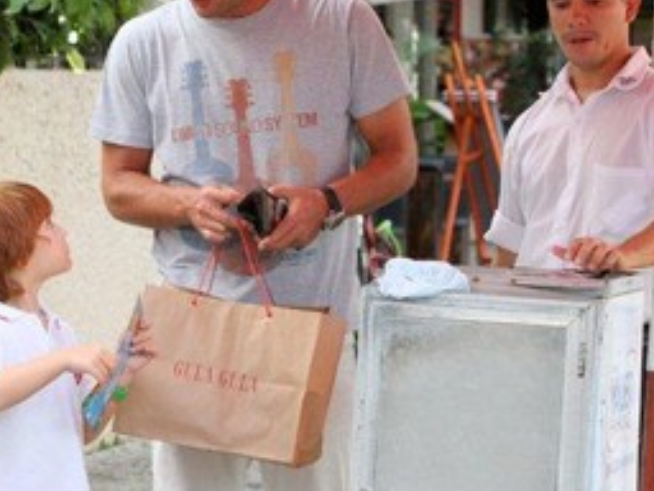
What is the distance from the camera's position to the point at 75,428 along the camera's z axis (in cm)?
937

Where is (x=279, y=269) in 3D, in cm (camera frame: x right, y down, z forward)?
(-10, 5, 1003)

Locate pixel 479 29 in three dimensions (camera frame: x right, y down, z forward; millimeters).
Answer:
(1565, -2223, 48728)

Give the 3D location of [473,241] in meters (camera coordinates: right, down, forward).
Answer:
(1.00, -0.03, 32.16)

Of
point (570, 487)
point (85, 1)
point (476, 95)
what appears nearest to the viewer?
point (570, 487)

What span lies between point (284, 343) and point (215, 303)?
0.66ft

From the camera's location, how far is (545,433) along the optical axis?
8937mm

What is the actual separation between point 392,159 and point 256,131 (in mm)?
308

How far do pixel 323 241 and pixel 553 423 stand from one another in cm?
129

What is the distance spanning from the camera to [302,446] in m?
9.30

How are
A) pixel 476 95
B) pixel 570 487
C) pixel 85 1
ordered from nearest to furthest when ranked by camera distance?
pixel 570 487
pixel 85 1
pixel 476 95

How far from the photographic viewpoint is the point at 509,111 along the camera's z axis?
39.0 m

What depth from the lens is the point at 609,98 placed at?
9.90m

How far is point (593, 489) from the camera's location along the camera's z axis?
29.2ft

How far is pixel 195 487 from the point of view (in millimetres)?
9960

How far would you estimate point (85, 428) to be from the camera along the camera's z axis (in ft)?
30.8

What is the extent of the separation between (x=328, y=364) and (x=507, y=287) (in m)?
0.45

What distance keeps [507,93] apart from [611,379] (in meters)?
29.9

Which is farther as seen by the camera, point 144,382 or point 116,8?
point 116,8

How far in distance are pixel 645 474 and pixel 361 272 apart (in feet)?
3.46

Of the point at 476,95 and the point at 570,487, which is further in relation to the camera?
the point at 476,95

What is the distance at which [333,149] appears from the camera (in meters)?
10.1

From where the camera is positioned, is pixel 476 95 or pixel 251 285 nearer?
pixel 251 285
